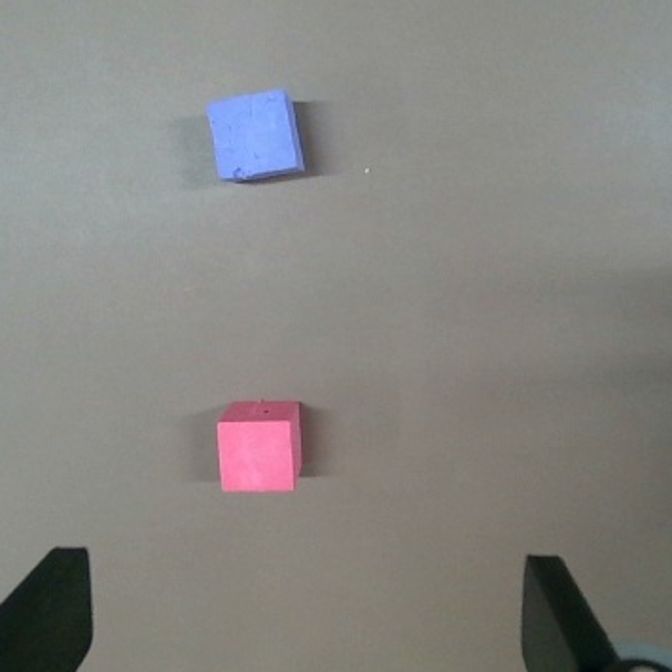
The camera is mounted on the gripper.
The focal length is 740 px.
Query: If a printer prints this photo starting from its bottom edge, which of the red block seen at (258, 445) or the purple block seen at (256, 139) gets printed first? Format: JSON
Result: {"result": "the red block"}
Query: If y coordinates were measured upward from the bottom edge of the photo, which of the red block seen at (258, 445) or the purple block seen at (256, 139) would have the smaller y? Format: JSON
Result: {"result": "the red block"}
